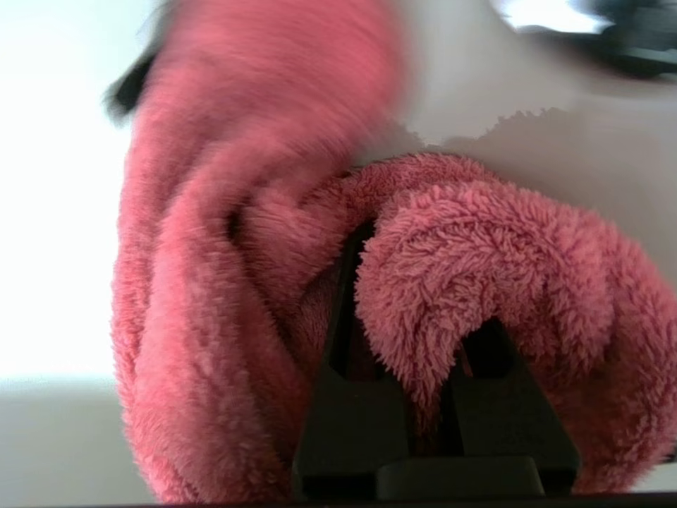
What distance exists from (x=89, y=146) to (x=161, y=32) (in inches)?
1.62

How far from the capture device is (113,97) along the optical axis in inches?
5.10

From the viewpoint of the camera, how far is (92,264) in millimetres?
153

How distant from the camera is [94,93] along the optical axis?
0.428 feet

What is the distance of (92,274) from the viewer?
0.155m

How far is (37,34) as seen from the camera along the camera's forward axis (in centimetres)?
12.7

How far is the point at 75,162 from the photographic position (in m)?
0.140

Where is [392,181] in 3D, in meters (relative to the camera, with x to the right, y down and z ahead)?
(0.014, -0.018, 0.115)

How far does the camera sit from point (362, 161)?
0.120 meters

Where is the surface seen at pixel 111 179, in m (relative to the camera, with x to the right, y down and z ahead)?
(-0.068, -0.022, 0.140)

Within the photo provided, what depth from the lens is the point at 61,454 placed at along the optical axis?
0.170m

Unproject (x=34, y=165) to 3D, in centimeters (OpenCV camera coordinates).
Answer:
(-9.2, -2.7, 14.3)

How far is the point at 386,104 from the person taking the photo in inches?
4.54
